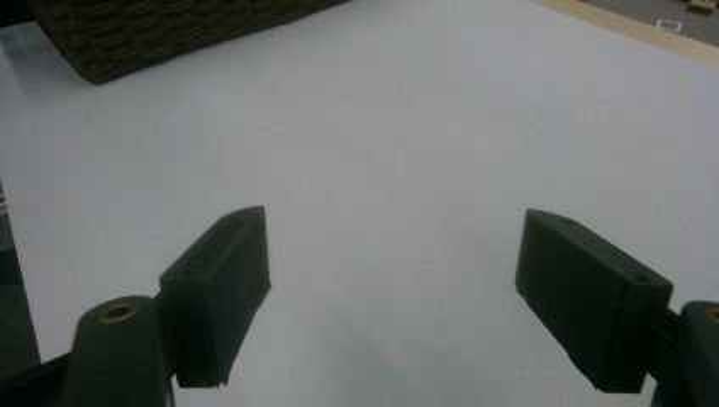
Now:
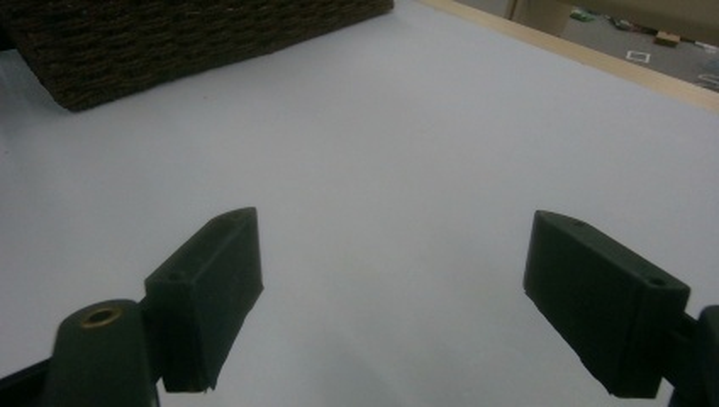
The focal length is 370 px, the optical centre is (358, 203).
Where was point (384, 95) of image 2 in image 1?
[404, 66]
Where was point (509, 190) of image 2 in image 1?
[534, 163]
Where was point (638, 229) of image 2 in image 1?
[668, 203]
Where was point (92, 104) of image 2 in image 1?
[112, 76]
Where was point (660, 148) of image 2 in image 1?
[695, 120]
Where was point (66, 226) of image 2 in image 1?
[95, 196]
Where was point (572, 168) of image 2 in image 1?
[600, 141]
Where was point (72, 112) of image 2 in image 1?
[93, 85]
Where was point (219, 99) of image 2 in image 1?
[238, 70]
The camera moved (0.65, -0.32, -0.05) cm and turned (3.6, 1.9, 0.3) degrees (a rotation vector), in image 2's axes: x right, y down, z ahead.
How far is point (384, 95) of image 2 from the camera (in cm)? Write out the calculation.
In image 1: (404, 66)
Lens distortion: small
Corrected for the turn = (404, 66) rotated by (-3.6, -1.9, -0.3) degrees = (390, 92)
Disparity in x = 390 - 384 = 6 px, too small to triangulate
Depth ≈ 33.1 cm
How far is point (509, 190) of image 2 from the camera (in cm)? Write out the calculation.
In image 1: (534, 163)
Lens distortion: small
Corrected for the turn = (534, 163) rotated by (-3.6, -1.9, -0.3) degrees = (518, 186)
Disparity in x = 518 - 509 = 9 px, too small to triangulate
Depth ≈ 25.0 cm
